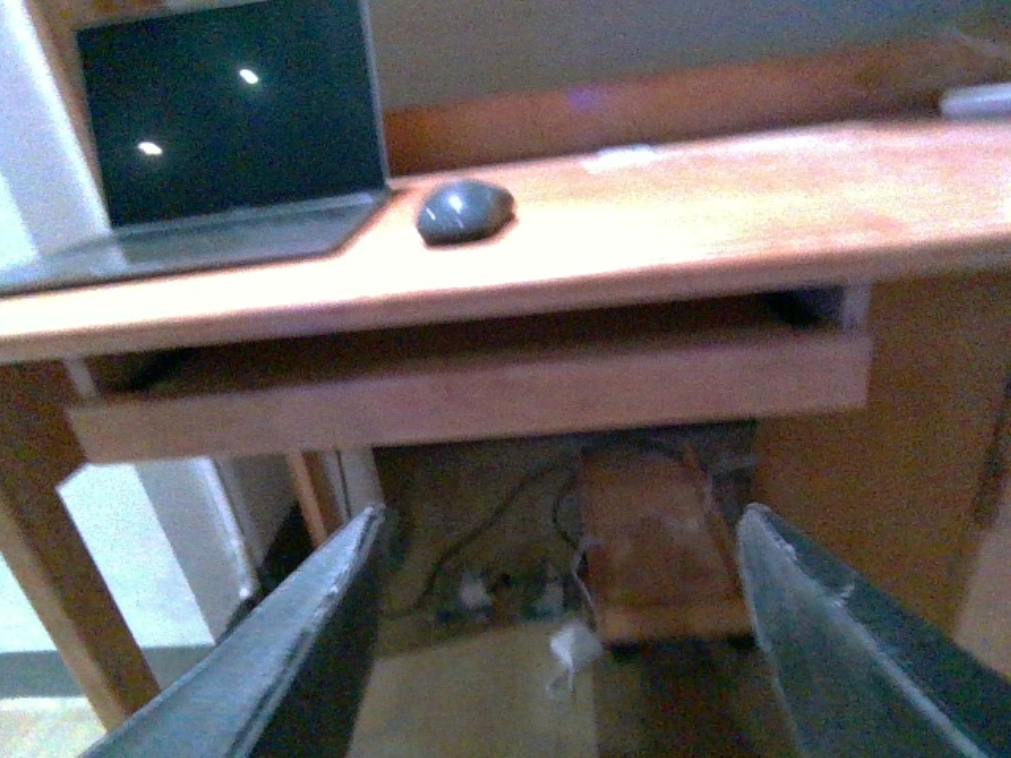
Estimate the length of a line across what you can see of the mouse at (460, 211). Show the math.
Real span ≈ 7.3 cm
Edges: (418, 217), (513, 204)
Apparent span = sqrt((513 - 418)^2 + (217 - 204)^2) = 96 px
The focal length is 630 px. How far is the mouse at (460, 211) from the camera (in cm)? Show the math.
Depth = focal length * real span / apparent span = 630 * 7.3 / 96 = 47.9 cm
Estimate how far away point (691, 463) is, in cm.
131.8
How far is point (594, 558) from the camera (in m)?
1.125
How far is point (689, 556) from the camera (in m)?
1.095
